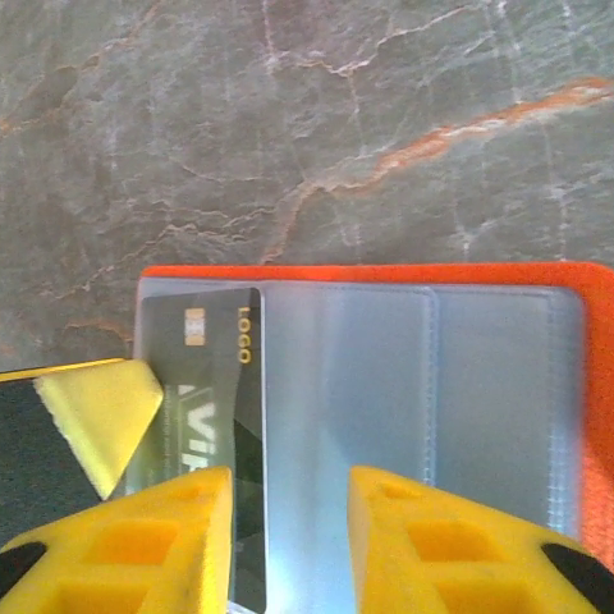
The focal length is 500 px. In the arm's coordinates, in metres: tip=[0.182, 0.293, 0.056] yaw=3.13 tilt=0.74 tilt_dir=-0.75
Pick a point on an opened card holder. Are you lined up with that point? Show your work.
Opened card holder: at (600, 385)
Where the gripper would land if lowered vertically: (367, 451)
Gap right in the image ≈ 0.048 m
Gap up in the image ≈ 0.019 m
Image right, in the arm's axes = (cos(yaw), sin(yaw)) = (cos(3.13), sin(3.13)) = (-1.000, 0.012)
Image up, in the arm's axes = (-sin(yaw), cos(yaw)) = (-0.012, -1.000)
Move = gap right · image right + gap up · image up = 0.048 · (-1.000, 0.012) + 0.019 · (-0.012, -1.000) = (-0.048, -0.018) m
Goal = tip + move = (0.182, 0.293) + (-0.048, -0.018) = (0.134, 0.275) m
Distance to move = √((-0.048)² + (-0.018)²) = 0.051 m
Lined up (within 0.02 m)? 0.051 ≥ 0.02, so no
